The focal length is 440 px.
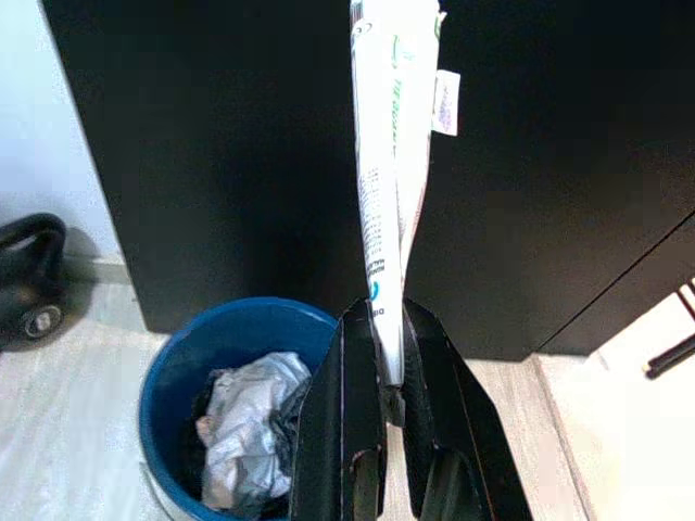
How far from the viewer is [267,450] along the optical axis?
60.8 cm

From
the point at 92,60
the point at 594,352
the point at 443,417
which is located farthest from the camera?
the point at 594,352

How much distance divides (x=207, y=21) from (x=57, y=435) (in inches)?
27.11

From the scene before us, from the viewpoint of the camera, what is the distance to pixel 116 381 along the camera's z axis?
782 millimetres

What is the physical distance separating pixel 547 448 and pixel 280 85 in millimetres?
821

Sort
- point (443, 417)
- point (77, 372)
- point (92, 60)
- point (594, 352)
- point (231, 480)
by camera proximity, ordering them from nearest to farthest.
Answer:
point (443, 417)
point (92, 60)
point (231, 480)
point (77, 372)
point (594, 352)

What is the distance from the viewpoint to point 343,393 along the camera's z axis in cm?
7.3

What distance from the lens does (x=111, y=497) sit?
2.193ft

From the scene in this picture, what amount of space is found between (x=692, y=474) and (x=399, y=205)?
1.114m

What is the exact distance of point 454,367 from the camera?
78 mm

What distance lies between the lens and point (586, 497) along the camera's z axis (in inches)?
31.47

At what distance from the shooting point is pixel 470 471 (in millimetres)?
64

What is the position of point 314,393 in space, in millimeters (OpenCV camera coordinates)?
(-6, 24, 76)

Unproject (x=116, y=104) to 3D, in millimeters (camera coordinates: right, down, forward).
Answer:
(-245, -159, 465)

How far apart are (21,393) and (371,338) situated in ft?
2.920

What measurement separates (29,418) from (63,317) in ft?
0.578

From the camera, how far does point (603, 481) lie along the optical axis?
824mm

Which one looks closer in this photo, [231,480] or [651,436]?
[231,480]

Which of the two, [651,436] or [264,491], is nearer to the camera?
[264,491]

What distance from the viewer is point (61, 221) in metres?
0.746

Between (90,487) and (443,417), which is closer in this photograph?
(443,417)

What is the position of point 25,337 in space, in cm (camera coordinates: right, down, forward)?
(-55.7, 14.3, 75.7)

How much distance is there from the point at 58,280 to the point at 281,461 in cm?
50.5
